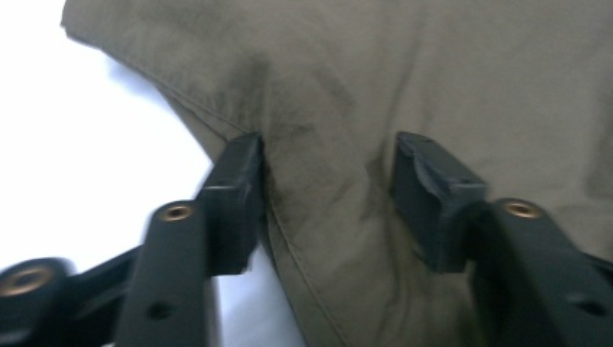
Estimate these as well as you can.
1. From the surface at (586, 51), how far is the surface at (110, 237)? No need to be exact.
Approximately 0.20 m.
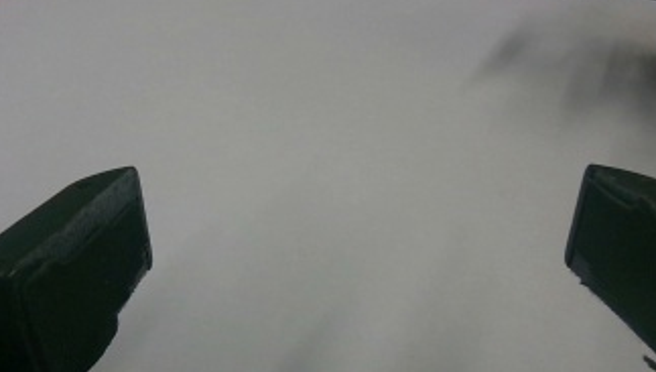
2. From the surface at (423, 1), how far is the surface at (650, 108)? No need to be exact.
Approximately 0.20 m.
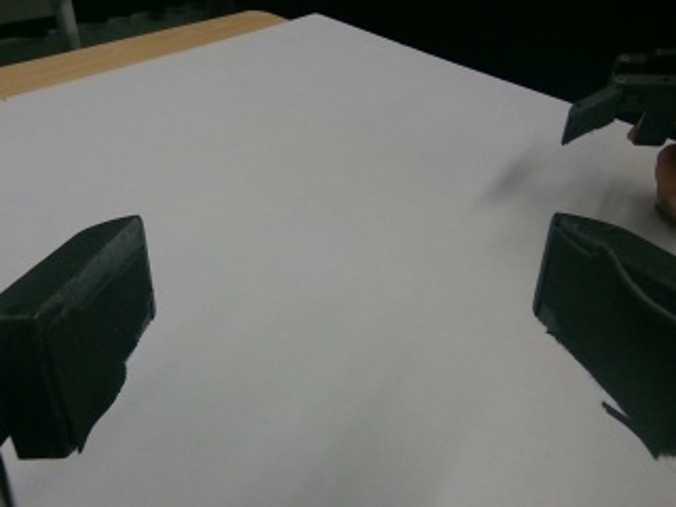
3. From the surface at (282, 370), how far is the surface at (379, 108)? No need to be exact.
Approximately 0.30 m.
